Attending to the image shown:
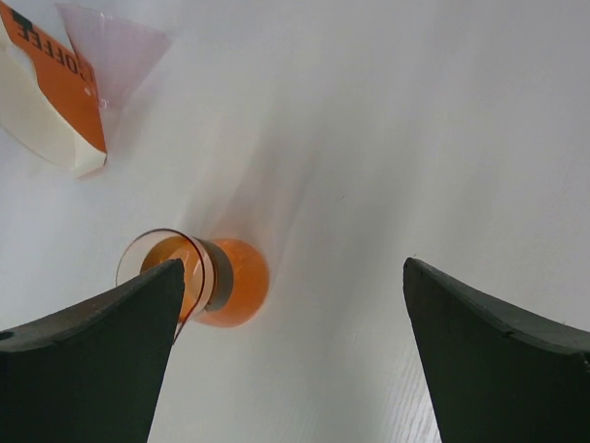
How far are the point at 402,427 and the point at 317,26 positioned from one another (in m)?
0.42

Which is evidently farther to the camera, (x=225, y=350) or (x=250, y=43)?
(x=250, y=43)

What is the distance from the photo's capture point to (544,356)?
0.212 feet

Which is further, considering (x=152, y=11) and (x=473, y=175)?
(x=152, y=11)

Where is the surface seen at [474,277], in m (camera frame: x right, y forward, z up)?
(0.161, 0.339, -0.050)

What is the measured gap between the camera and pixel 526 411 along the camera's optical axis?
70 millimetres

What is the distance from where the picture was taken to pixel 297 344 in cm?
36.5

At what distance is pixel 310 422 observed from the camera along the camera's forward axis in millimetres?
349

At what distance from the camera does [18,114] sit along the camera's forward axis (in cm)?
40.8

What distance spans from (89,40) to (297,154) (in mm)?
339

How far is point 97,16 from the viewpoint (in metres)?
0.50

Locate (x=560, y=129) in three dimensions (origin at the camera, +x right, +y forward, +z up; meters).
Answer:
(0.243, 0.345, 0.084)

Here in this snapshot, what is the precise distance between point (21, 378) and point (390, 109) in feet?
1.25

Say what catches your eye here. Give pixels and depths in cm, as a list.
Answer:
- orange label [65, 85]: 43.5 cm
- dripper [117, 45]: 48.7 cm

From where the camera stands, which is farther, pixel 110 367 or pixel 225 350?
pixel 225 350

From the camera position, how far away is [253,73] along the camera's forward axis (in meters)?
0.43

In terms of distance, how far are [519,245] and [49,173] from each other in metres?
0.53

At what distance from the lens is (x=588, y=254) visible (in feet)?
1.05
